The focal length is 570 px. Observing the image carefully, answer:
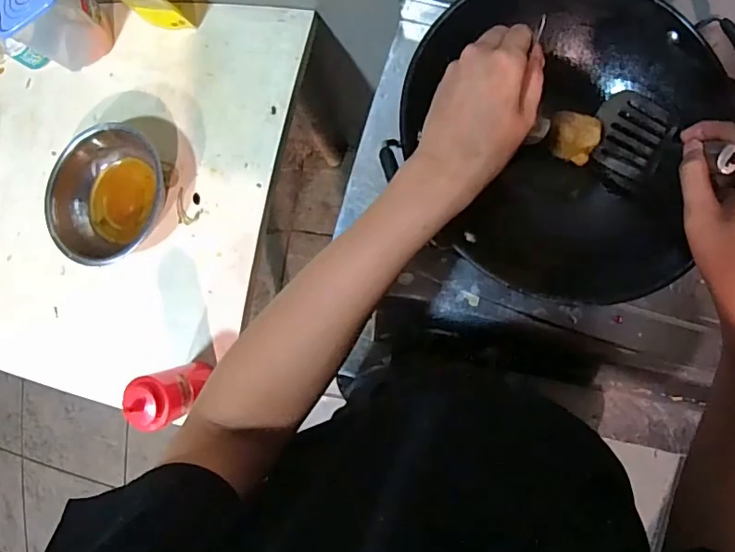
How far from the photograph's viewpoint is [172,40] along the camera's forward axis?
0.759m

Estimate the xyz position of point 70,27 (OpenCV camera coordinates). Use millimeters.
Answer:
(-468, -388, 741)

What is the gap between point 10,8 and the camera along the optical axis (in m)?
0.584

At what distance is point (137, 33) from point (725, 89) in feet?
2.573

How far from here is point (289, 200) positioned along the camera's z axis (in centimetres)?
155.6

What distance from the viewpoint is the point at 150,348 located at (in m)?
0.745

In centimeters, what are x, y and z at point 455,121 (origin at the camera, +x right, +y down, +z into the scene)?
(5.6, -10.1, 36.0)

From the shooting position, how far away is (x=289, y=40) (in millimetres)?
740

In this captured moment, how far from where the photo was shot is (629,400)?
2.160ft

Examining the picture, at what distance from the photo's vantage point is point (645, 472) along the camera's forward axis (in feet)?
2.333

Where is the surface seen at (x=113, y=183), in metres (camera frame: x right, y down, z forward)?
(-0.367, -0.136, 0.758)

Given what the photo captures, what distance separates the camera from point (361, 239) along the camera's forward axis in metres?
0.361

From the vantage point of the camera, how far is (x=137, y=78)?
76.3cm
